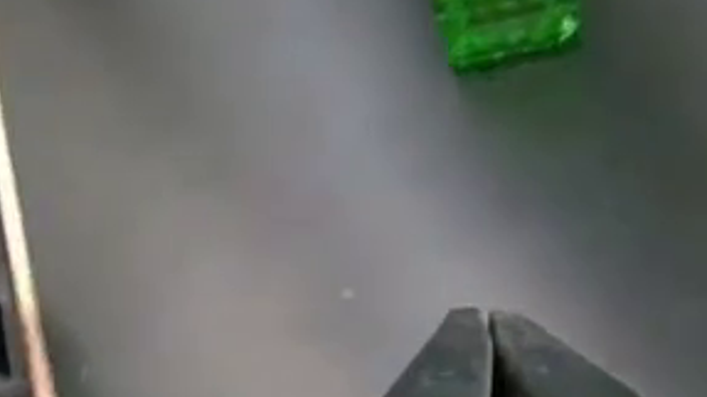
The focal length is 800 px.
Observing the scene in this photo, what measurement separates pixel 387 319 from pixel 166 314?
3.18 inches

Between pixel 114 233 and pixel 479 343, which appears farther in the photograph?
pixel 114 233

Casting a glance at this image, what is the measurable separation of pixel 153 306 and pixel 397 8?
15.2cm

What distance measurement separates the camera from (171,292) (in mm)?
291

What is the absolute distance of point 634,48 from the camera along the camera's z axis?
0.287 meters

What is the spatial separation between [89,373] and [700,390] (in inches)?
7.92

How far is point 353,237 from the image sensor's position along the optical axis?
0.921 feet

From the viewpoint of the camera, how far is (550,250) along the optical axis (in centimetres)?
25.8

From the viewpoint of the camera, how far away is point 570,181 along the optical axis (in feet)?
0.881

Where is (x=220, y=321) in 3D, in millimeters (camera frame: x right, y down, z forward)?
(-45, 43, 279)

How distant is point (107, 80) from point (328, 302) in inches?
6.08

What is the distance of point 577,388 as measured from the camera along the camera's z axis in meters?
0.077

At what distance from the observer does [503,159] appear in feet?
0.918

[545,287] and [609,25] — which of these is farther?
[609,25]

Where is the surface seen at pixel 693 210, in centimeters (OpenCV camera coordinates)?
(11.1, 0.4, 25.1)

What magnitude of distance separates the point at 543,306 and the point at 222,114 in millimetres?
152

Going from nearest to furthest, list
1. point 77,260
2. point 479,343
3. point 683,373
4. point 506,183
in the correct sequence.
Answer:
point 479,343 < point 683,373 < point 506,183 < point 77,260

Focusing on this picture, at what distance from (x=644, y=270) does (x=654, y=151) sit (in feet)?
0.146

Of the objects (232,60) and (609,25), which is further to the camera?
(232,60)

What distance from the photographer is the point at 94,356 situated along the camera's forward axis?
0.287 m

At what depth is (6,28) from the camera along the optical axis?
0.391 m

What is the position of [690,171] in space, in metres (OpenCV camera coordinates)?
(0.113, -0.009, 0.258)

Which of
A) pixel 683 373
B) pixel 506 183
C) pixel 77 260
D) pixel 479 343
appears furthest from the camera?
pixel 77 260
